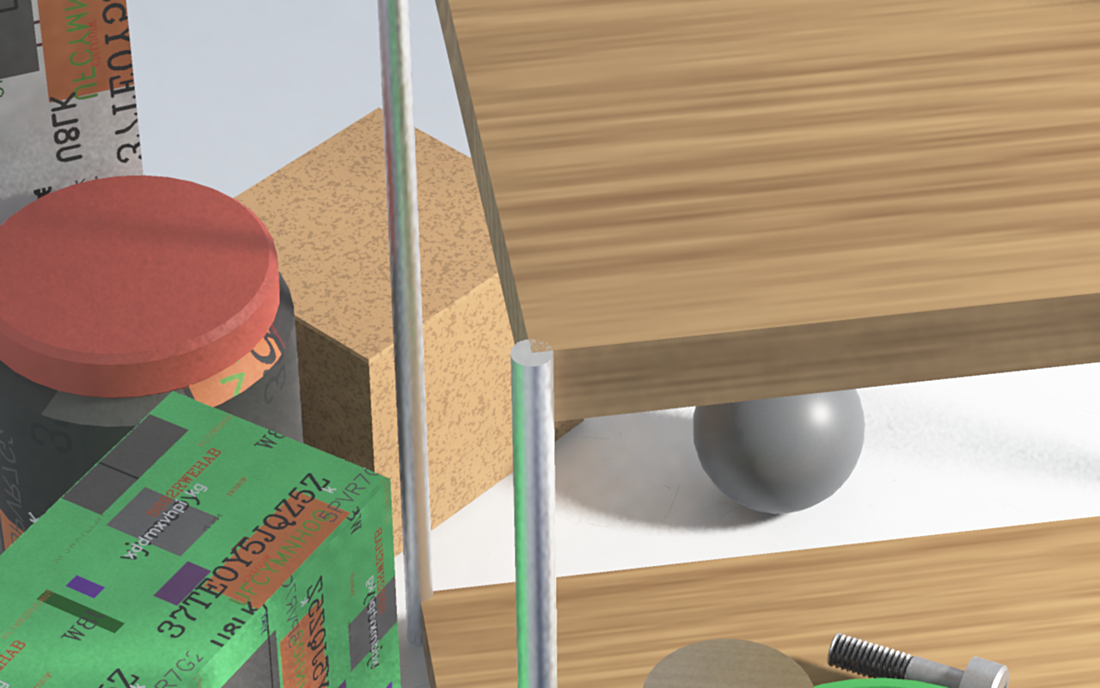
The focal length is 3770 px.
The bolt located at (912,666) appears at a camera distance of 1033 mm.
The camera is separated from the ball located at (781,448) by 1096 mm.
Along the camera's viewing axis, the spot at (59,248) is 1005 mm out.
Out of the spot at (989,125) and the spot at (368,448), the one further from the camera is the spot at (368,448).
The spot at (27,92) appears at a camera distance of 1017 mm.
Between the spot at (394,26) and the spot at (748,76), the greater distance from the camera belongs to the spot at (394,26).
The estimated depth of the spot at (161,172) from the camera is 2471 mm.
